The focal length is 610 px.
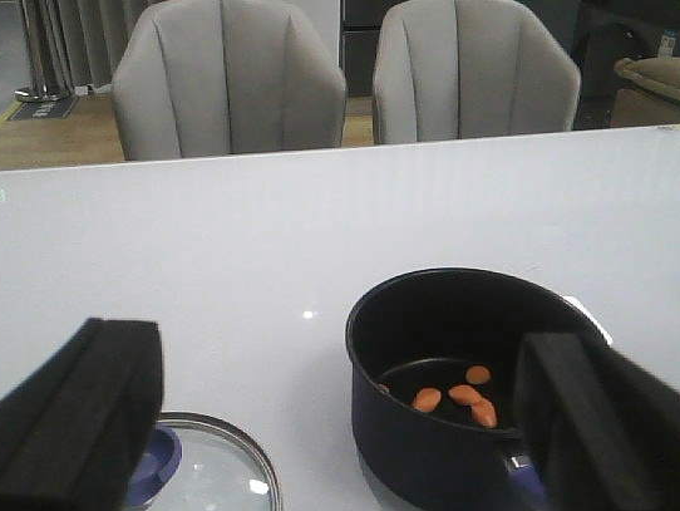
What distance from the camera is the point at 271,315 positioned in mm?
574

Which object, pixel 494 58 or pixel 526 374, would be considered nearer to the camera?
pixel 526 374

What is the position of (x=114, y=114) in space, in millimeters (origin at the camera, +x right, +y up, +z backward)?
(-447, 279, -1218)

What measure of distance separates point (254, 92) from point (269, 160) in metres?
0.496

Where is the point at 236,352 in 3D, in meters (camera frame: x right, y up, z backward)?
(-0.088, -0.082, -0.530)

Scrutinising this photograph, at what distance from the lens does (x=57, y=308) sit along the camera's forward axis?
585mm

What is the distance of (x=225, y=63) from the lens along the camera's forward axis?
133.5cm

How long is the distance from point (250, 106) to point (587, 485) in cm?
134.3

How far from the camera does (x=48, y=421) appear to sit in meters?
0.081

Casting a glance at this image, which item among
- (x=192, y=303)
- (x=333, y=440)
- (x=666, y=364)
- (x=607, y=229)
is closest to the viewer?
(x=333, y=440)

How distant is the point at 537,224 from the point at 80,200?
56.7 centimetres

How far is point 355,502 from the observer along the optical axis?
404 mm

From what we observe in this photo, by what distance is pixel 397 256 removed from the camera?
671 millimetres

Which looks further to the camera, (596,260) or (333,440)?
(596,260)

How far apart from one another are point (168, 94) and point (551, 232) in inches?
34.86

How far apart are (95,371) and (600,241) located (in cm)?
69.8

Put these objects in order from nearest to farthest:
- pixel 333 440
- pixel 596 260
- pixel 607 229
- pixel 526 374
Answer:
pixel 526 374 < pixel 333 440 < pixel 596 260 < pixel 607 229

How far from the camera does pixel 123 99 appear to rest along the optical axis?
1.202 metres

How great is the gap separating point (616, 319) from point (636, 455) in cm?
53.8

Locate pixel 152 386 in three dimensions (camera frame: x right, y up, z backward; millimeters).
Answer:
(-30, -21, -102)

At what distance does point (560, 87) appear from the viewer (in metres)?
1.349

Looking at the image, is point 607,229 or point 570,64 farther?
point 570,64

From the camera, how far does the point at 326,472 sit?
1.392ft
